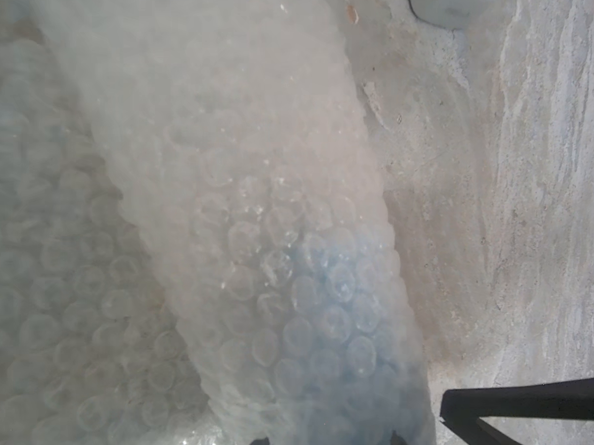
Along the optical axis, the spot at <515, 194> lies beyond the spot at <453, 280> by 3.3 centimeters.
Relative to the camera, the spot at <454, 68> sits at a depth of 19.8 centimeters.
The 3D distance between the spot at <345, 36> and the spot at <560, 341> comes to 26.1 centimeters.
The distance from the camera to the bubble wrap near <228, 156> is 9.9 centimeters.
Comparing the spot at <345, 36> and the spot at <532, 305>, the more distant object is the spot at <532, 305>.
